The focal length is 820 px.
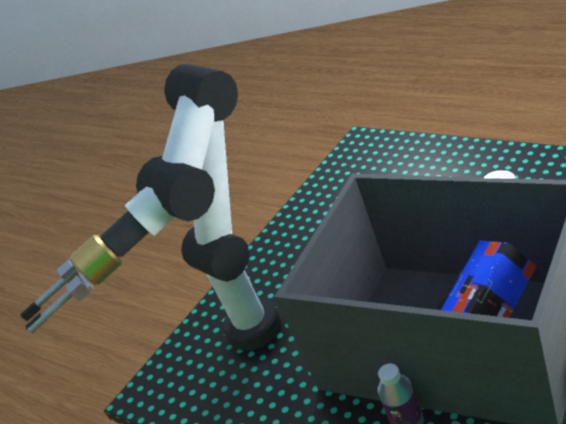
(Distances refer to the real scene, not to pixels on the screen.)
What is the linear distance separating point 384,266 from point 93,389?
1.402m

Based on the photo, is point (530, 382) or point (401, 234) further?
point (401, 234)

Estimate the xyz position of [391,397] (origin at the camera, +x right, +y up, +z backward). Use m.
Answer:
(0.156, -0.270, -1.172)

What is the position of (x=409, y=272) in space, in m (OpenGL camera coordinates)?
(0.232, -0.113, -1.491)

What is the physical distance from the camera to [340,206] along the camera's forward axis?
136.3 centimetres

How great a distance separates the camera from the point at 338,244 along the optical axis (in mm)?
1363

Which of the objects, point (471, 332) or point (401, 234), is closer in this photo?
point (471, 332)

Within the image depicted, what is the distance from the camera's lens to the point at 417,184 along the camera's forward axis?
1.343 meters

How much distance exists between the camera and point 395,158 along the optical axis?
5.905ft

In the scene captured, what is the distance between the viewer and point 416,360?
46.10 inches

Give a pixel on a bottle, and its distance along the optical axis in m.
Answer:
(399, 401), 1.171 m

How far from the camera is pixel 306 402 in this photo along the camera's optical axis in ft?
4.386

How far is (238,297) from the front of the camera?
1427 mm

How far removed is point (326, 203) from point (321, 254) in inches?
17.54

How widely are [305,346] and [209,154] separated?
340 mm

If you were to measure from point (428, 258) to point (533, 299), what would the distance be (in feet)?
0.671

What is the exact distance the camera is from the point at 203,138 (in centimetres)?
124.3
